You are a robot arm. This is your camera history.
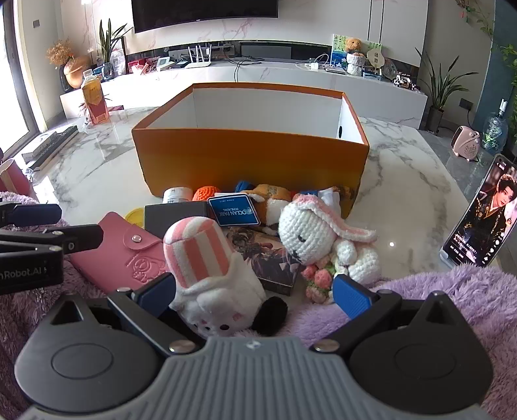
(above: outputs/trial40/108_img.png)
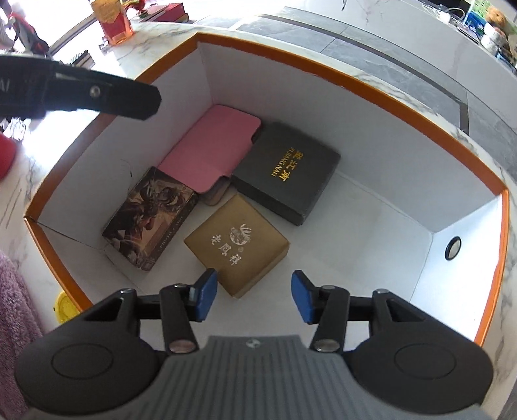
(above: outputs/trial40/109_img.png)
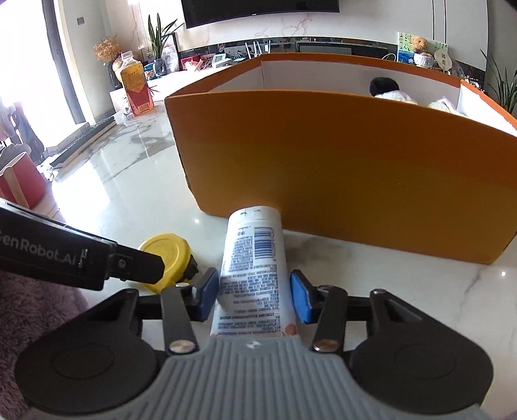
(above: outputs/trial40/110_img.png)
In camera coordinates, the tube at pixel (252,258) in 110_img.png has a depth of 14.1cm.
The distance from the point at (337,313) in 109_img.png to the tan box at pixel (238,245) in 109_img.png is 11.0cm.
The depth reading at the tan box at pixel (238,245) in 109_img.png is 17.4cm.
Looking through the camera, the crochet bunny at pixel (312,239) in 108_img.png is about 20.7cm away.
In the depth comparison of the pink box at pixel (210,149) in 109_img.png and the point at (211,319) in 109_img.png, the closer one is the point at (211,319) in 109_img.png.
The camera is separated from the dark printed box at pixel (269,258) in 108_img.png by 25.4cm.
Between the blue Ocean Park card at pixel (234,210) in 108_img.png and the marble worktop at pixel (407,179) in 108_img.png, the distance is 34.4cm.
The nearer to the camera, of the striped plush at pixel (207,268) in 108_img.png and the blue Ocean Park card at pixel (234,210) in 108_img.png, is the striped plush.
